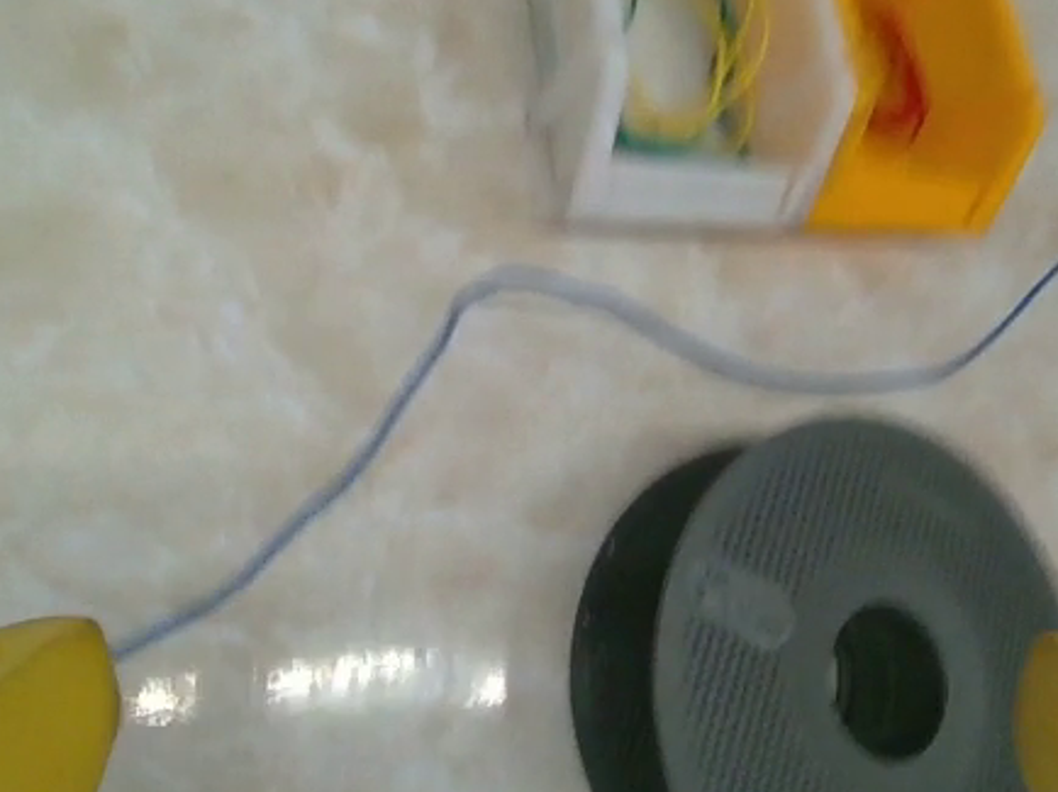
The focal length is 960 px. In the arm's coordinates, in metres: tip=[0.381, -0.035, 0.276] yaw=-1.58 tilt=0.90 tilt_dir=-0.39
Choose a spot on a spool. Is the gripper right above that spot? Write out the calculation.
Spool: pixel (815, 608)
Going straight down, the gripper lands at: (229, 676)
Error right in the image ≈ 0.191 m
Error up in the image ≈ 0.025 m
Image right, in the arm's axes = (cos(yaw), sin(yaw)) = (cos(-1.58), sin(-1.58)) = (-0.009, -1.000)
Image up, in the arm's axes = (-sin(yaw), cos(yaw)) = (1.000, -0.009)
Move = error right × image right + error up × image up = 0.191 × (-0.009, -1.000) + 0.025 × (1.000, -0.009) = (0.023, -0.191) m
Goal = tip + move = (0.381, -0.035) + (0.023, -0.191) = (0.404, -0.226) m
Length of the move = √(0.023² + (-0.191)²) = 0.192 m
Lined up (within 0.02 m)? 0.192 ≥ 0.02, so no
